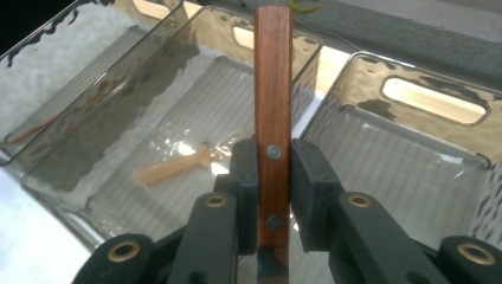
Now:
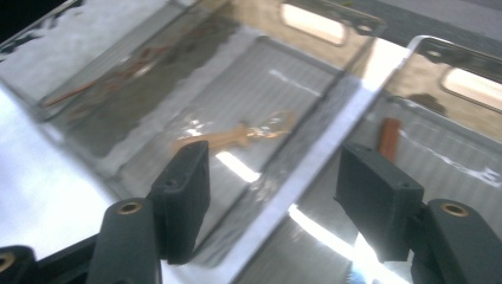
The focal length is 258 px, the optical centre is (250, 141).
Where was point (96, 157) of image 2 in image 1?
[63, 192]
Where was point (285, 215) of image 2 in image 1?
hidden
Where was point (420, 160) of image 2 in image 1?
[371, 164]
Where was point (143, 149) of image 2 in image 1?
[110, 179]
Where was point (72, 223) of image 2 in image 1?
[42, 260]
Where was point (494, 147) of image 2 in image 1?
[435, 145]
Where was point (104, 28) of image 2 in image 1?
[65, 61]
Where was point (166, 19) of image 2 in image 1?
[127, 46]
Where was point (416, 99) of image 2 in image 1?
[365, 107]
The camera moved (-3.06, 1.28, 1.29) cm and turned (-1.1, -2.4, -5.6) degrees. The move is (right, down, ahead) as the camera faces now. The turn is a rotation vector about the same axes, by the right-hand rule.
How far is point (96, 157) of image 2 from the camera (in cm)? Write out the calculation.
In image 1: (63, 192)
Lens distortion: small
Corrected for the turn = (63, 192) rotated by (1.1, 2.4, 5.6) degrees = (76, 168)
Parallax in x = 76 - 96 = -20 px
Pixels from centre = 76 - 250 = -174 px
Depth = (focal length · move right - pixels from centre · move ahead) / parallax = (258 · (-3.06) - (-174) · 1.29) / (-20) = (-789.48 - (-224.46)) / (-20) = -565.02 / (-20) = 28.3 cm
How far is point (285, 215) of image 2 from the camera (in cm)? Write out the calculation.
In image 1: hidden, so can't triangulate
Estimated depth ≈ 23.4 cm
